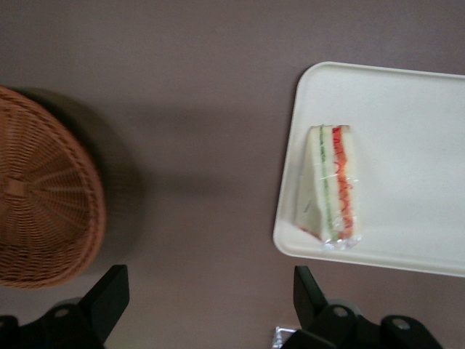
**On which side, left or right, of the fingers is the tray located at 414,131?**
Right.

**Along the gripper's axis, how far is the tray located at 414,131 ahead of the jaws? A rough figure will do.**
Roughly 199 millimeters.

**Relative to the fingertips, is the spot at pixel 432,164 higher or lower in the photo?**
Higher.

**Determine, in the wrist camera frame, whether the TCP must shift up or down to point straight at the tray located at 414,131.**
Up.

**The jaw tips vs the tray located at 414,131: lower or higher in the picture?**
Lower.

